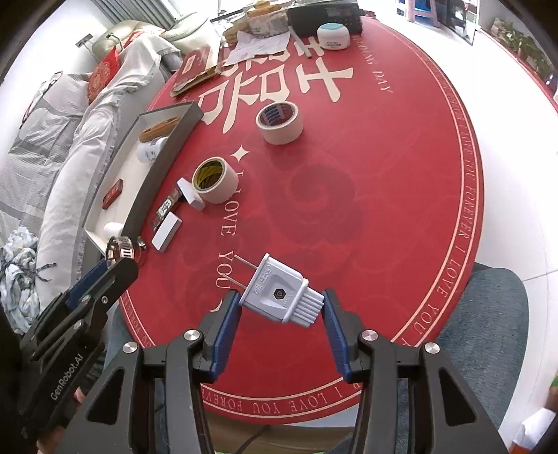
What is the direct line distance between the surface at (221, 416) and the pale grey two-pin plug located at (279, 297)? Roughly is fine. Reply in plain English.
Looks like 8 inches.

How far are the surface at (236, 287) and the surface at (364, 343) from each other? Roughly is fine. Reply in plain English.
Looks like 6 inches.

Would you say the pale grey two-pin plug located at (279, 297) lies more than 2.7 inches from where the camera is? (yes/no)
Yes

Depth reading at the surface at (236, 287)? Roughly is fine. Reply in plain English.
8 inches from the camera.

Give an estimate of the distance between the surface at (107, 177) and the surface at (367, 261). Roughly is fine. Reply in plain English.
20 inches

From where the camera stands, is the surface at (107, 177) or the surface at (289, 95) closer? Reply in plain English.
The surface at (289, 95), by the look of it.

